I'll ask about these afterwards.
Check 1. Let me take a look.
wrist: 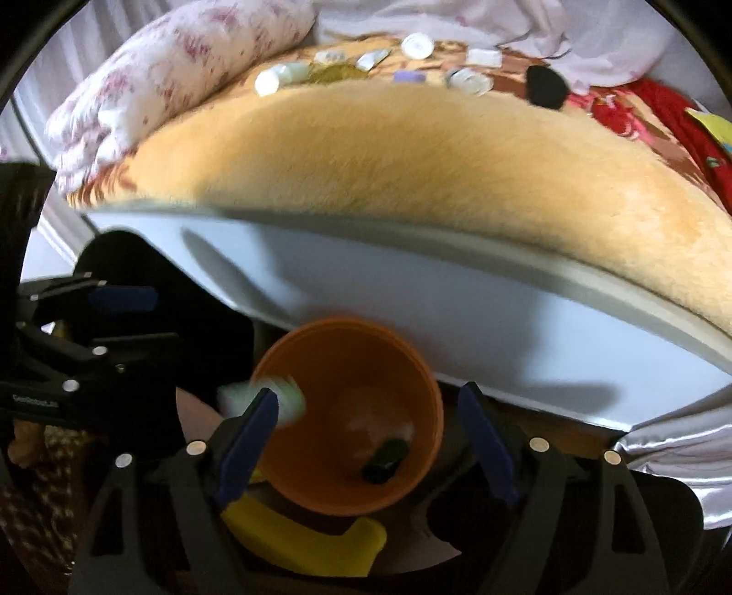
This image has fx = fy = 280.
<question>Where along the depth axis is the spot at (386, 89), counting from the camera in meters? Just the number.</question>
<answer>0.154</answer>
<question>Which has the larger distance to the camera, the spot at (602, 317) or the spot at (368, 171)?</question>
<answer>spot at (602, 317)</answer>
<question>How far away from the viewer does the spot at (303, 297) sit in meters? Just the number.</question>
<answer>0.399</answer>
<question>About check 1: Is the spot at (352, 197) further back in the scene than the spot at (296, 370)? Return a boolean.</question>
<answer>false</answer>
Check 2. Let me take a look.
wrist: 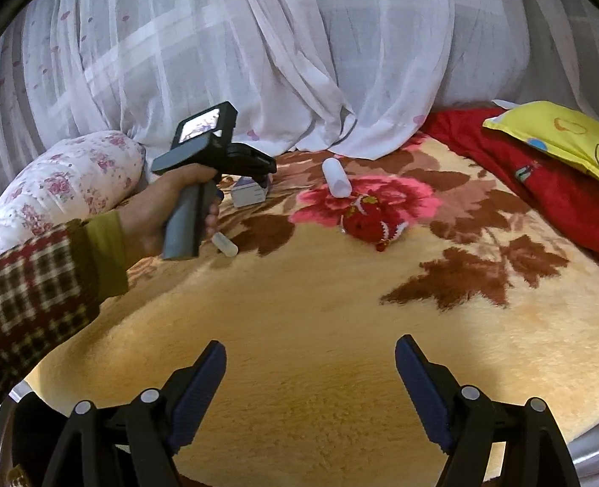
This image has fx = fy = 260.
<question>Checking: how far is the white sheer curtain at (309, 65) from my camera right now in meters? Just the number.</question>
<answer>0.448</answer>
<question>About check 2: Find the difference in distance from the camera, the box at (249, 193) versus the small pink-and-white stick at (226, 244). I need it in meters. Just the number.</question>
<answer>0.077</answer>
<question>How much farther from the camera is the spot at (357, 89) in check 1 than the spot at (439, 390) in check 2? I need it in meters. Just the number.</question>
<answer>0.095</answer>
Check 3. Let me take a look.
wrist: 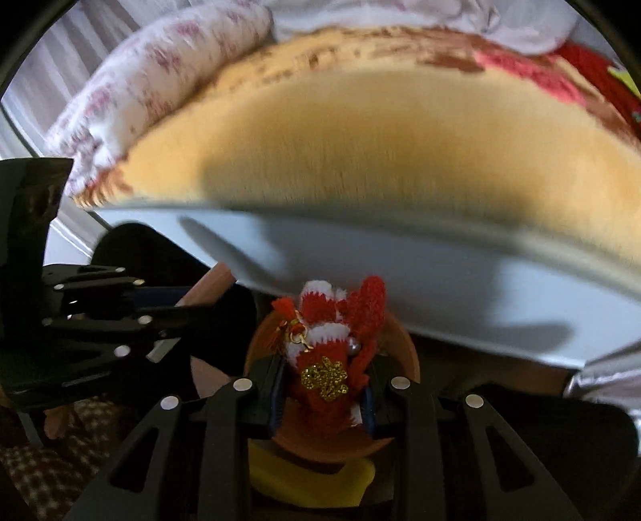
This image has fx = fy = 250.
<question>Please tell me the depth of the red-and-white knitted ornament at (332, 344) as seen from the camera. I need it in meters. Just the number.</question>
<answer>0.087</answer>
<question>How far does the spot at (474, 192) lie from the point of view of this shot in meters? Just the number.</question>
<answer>0.107</answer>
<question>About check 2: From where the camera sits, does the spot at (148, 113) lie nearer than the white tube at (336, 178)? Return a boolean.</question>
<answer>false</answer>
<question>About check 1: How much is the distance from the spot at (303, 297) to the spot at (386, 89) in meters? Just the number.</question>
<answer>0.300</answer>
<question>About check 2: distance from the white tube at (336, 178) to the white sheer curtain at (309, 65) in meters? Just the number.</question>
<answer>0.293</answer>
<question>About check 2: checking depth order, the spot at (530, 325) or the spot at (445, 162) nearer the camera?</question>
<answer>spot at (530, 325)</answer>
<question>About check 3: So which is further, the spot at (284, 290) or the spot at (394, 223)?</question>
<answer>spot at (284, 290)</answer>
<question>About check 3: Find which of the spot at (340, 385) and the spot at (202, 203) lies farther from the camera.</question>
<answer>spot at (202, 203)</answer>
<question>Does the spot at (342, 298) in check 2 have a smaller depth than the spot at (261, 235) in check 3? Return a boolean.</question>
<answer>true</answer>
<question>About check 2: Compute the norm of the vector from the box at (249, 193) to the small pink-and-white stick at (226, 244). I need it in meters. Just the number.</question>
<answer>0.111</answer>
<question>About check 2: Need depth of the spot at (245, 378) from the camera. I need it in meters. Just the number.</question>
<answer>0.138</answer>
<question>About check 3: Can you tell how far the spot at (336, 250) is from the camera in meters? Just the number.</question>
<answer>0.282</answer>
